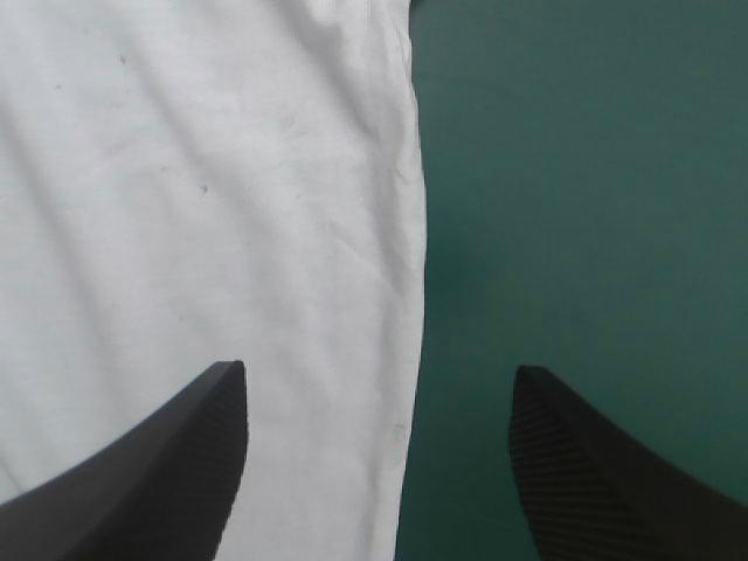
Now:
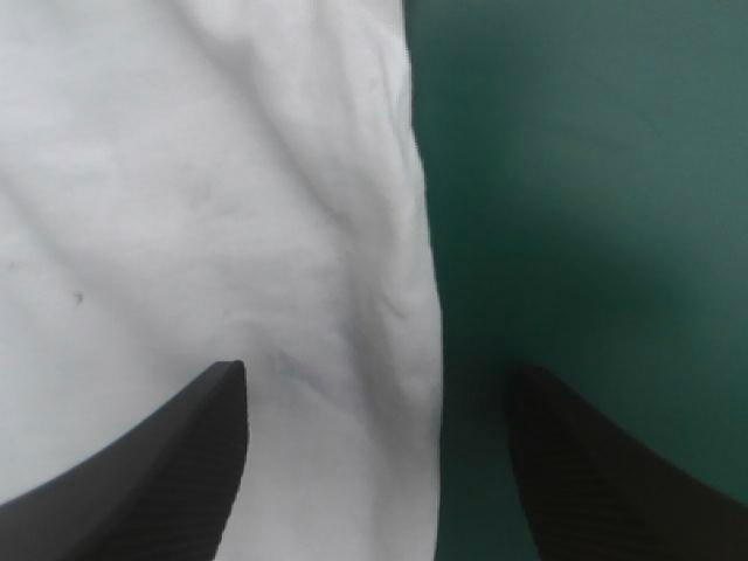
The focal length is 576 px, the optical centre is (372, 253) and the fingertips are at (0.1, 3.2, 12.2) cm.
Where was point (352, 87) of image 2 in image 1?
[387, 49]
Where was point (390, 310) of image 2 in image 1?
[400, 178]
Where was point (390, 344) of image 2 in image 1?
[399, 201]
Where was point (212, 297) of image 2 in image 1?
[291, 185]
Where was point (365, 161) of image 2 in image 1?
[389, 94]
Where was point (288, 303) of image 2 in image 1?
[336, 189]
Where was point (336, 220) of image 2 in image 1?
[368, 134]
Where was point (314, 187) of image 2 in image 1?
[358, 112]
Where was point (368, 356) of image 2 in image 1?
[383, 218]
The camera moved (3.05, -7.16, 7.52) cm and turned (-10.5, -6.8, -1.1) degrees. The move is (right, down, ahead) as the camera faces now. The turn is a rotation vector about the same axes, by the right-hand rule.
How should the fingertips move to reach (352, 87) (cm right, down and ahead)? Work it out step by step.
Match in image 1: (387, 49)
Lens distortion: small
With the camera's turn undone = (387, 49) rotated by (10.5, 6.8, 1.1) degrees = (466, -82)
Shift in y = -82 - 87 = -169 px
Pixels from centre = -82 - 253 = -335 px
Depth = (focal length * move down - pixels from centre * move ahead) / shift = (576 * (-7.16) - (-335) * 7.52) / (-169) = (-4124.16 - (-2519.2)) / (-169) = -1604.96 / (-169) = 9.5 cm
Right of the camera = (x - centre x) * depth / focal length = (352 - 372) * 9.5 / 576 = -0.3 cm
Down from the camera = (y - centre y) * depth / focal length = (87 - 253) * 9.5 / 576 = -2.7 cm
From the fingertips = (right, down, depth) - fingertips = (-0.3, -2.7, 9.5) - (0.1, 3.2, 12.2) = (-0.4, -5.9, -2.7) cm
Would the fingertips close on that exact spot? no
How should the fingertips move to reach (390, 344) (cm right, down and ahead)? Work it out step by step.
Match in image 1: (399, 201)
Lens distortion: small
With the camera's turn undone = (399, 201) rotated by (10.5, 6.8, 1.1) degrees = (473, 91)
Shift in y = 91 - 344 = -253 px
Pixels from centre = 91 - 253 = -162 px
Depth = (focal length * move down - pixels from centre * move ahead) / shift = (576 * (-7.16) - (-162) * 7.52) / (-253) = (-4124.16 - (-1218.24)) / (-253) = -2905.92 / (-253) = 11.5 cm
Right of the camera = (x - centre x) * depth / focal length = (390 - 372) * 11.5 / 576 = 0.4 cm
Down from the camera = (y - centre y) * depth / focal length = (344 - 253) * 11.5 / 576 = 1.8 cm
From the fingertips = (right, down, depth) - fingertips = (0.4, 1.8, 11.5) - (0.1, 3.2, 12.2) = (0.3, -1.4, -0.7) cm
Would the fingertips close on that exact spot? maybe
